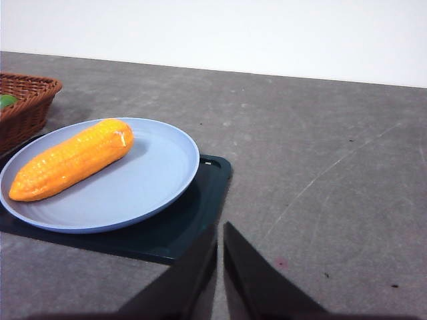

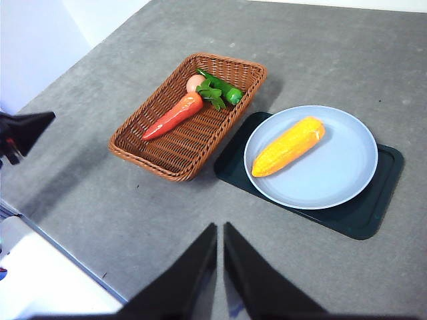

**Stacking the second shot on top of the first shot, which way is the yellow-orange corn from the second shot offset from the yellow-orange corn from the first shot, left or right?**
Right

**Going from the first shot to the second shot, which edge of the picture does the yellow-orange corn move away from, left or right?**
Left

